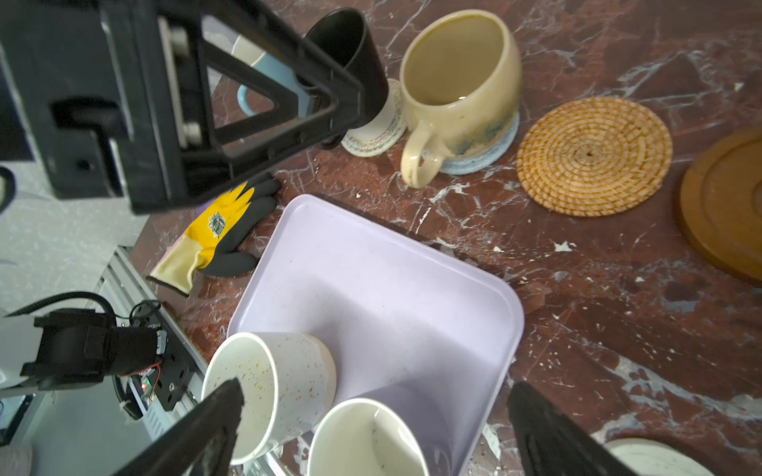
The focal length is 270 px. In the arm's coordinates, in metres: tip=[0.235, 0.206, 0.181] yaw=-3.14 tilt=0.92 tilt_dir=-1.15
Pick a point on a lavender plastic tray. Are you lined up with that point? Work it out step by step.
Lavender plastic tray: pixel (416, 321)
Spot straight below the gripper: (458, 361)
Error right in the image ≈ -0.035 m
Error up in the image ≈ 0.033 m
Image right, in the arm's axes = (cos(yaw), sin(yaw)) = (cos(-3.14), sin(-3.14)) = (-1.000, -0.002)
Image up, in the arm's axes = (-sin(yaw), cos(yaw)) = (0.002, -1.000)
Move = error right * image right + error up * image up = -0.035 * (-1.000, -0.002) + 0.033 * (0.002, -1.000) = (0.035, -0.033) m
Goal = tip + move = (0.235, 0.206) + (0.035, -0.033) = (0.270, 0.173) m
Distance to move = sqrt(0.035^2 + (-0.033)^2) = 0.048 m
Lined up (within 0.02 m)? 0.048 >= 0.02, so no
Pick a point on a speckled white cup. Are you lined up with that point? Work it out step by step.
Speckled white cup: pixel (281, 365)
Spot straight below the gripper: (458, 361)
Error right in the image ≈ -0.119 m
Error up in the image ≈ -0.001 m
Image right, in the arm's axes = (cos(yaw), sin(yaw)) = (cos(-3.14), sin(-3.14)) = (-1.000, -0.002)
Image up, in the arm's axes = (-sin(yaw), cos(yaw)) = (0.002, -1.000)
Move = error right * image right + error up * image up = -0.119 * (-1.000, -0.002) + (-0.001) * (0.002, -1.000) = (0.119, 0.001) m
Goal = tip + move = (0.235, 0.206) + (0.119, 0.001) = (0.354, 0.207) m
Distance to move = sqrt(0.119^2 + 0.001^2) = 0.119 m
Lined up (within 0.02 m)? 0.119 >= 0.02, so no
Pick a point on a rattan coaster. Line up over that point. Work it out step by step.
Rattan coaster: pixel (593, 161)
Spot straight below the gripper: (458, 361)
Error right in the image ≈ 0.130 m
Error up in the image ≈ 0.151 m
Image right, in the arm's axes = (cos(yaw), sin(yaw)) = (cos(-3.14), sin(-3.14)) = (-1.000, -0.002)
Image up, in the arm's axes = (-sin(yaw), cos(yaw)) = (0.002, -1.000)
Move = error right * image right + error up * image up = 0.130 * (-1.000, -0.002) + 0.151 * (0.002, -1.000) = (-0.130, -0.151) m
Goal = tip + move = (0.235, 0.206) + (-0.130, -0.151) = (0.105, 0.055) m
Distance to move = sqrt((-0.130)^2 + (-0.151)^2) = 0.199 m
Lined up before the move (within 0.02 m)? 0.199 >= 0.02, so no
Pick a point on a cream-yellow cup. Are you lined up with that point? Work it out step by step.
Cream-yellow cup: pixel (461, 62)
Spot straight below the gripper: (458, 361)
Error right in the image ≈ 0.041 m
Error up in the image ≈ 0.248 m
Image right, in the arm's axes = (cos(yaw), sin(yaw)) = (cos(-3.14), sin(-3.14)) = (-1.000, -0.002)
Image up, in the arm's axes = (-sin(yaw), cos(yaw)) = (0.002, -1.000)
Move = error right * image right + error up * image up = 0.041 * (-1.000, -0.002) + 0.248 * (0.002, -1.000) = (-0.041, -0.248) m
Goal = tip + move = (0.235, 0.206) + (-0.041, -0.248) = (0.194, -0.042) m
Distance to move = sqrt((-0.041)^2 + (-0.248)^2) = 0.251 m
Lined up (within 0.02 m)? 0.251 >= 0.02, so no
